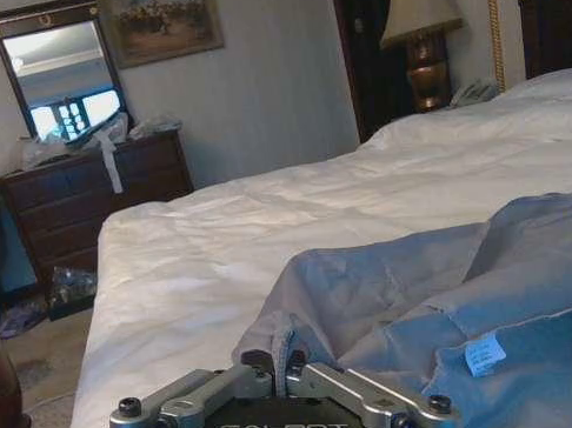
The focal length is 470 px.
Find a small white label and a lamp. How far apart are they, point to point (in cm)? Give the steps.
Small white label: pixel (484, 352), depth ≈ 28.2 cm
Lamp: pixel (421, 13), depth ≈ 240.7 cm
Offset across the image ≈ 152.3 cm
Depth offset = 240.7 − 28.2 = 212.5 cm
Distance = √(offset across the image² + depth offset²) = √(152.3² + 212.5²) = 261.4 cm
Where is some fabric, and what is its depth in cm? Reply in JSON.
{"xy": [516, 293], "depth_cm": 30.4}
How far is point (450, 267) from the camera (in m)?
0.416
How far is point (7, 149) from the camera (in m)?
3.263
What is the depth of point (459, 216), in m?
0.746
